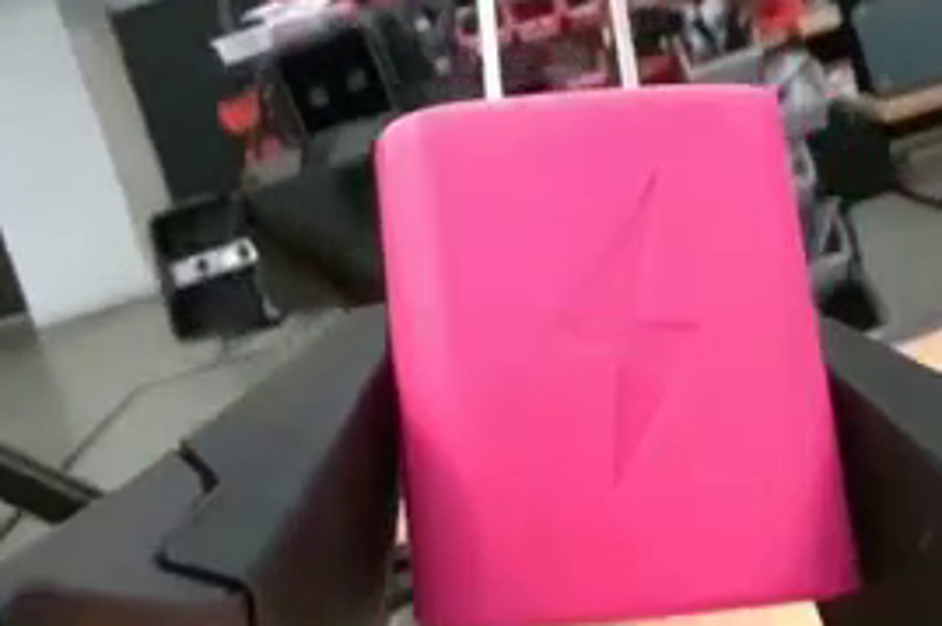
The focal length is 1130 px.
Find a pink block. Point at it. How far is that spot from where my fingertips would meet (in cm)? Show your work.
Where the fingertips would meet: pixel (582, 351), depth ≈ 10.9 cm
Pink block: pixel (614, 358), depth ≈ 8.8 cm
Ahead = object depth - fingertip depth = 8.8 - 10.9 = -2.1 cm
Right of the fingertips ≈ 0.1 cm
Down from the fingertips ≈ -0.3 cm
Total distance = sqrt(ahead^2 + right^2 + down^2) = sqrt((-2.1)^2 + 0.1^2 + (-0.3)^2) = 2.1 cm
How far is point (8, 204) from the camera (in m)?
5.081
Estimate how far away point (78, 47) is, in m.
5.060
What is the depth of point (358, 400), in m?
0.082
